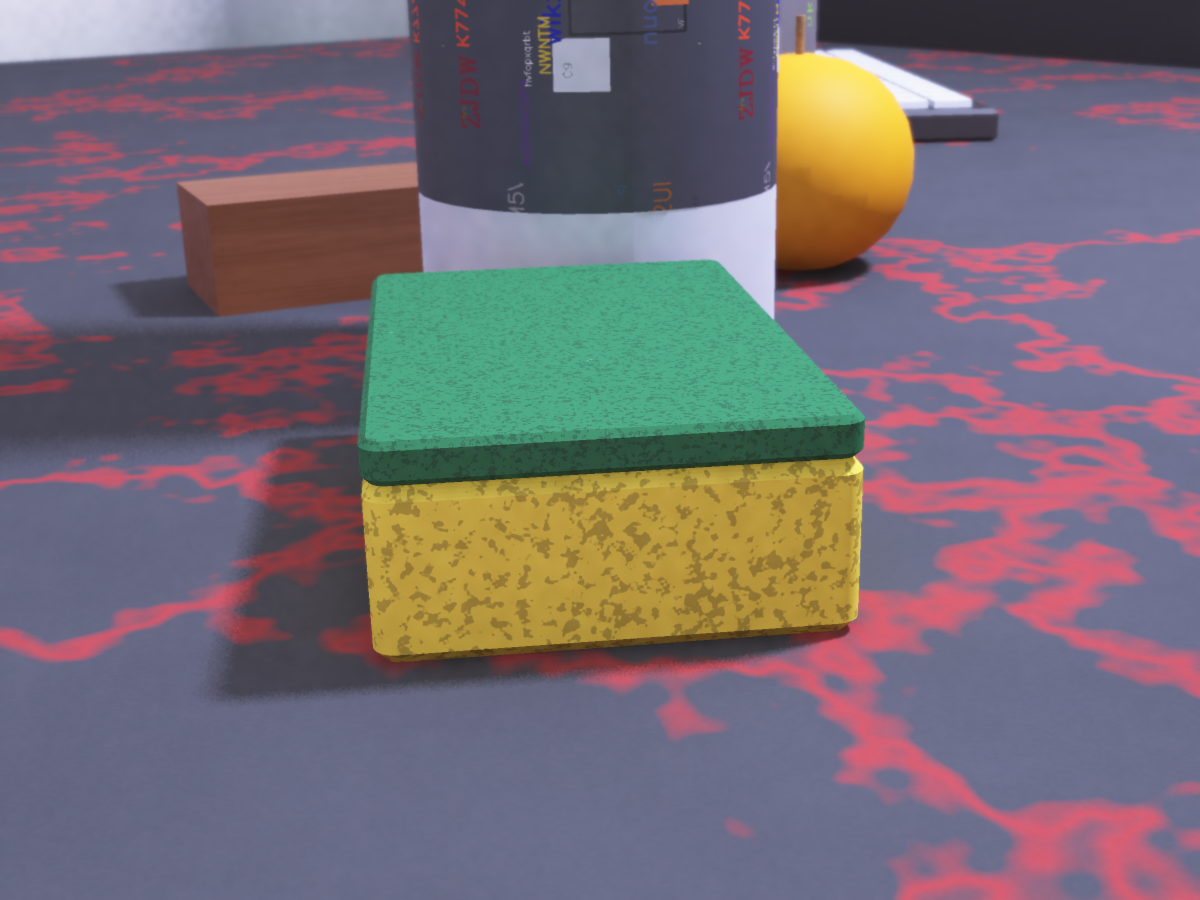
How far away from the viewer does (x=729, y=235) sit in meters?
0.30

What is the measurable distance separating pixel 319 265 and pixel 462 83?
0.377ft

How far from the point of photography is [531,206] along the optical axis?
0.29 m

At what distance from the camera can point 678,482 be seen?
198mm

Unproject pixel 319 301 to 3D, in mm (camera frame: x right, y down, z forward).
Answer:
(-73, -39, 398)

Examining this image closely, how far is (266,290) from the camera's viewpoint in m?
0.39

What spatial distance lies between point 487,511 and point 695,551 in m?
0.03

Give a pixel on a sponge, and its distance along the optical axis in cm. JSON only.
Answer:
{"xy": [598, 464], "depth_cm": 19.5}

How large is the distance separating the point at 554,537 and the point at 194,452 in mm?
114

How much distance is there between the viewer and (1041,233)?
46.8 centimetres

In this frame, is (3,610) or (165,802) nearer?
(165,802)

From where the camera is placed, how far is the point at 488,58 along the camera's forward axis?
287mm

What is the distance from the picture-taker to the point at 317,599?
0.22m

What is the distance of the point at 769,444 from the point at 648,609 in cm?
2.7

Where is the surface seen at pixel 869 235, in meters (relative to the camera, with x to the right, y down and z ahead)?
(0.072, -0.057, 0.408)

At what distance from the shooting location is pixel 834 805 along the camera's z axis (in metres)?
0.17

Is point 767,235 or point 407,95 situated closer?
point 767,235

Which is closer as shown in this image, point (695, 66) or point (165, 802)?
point (165, 802)
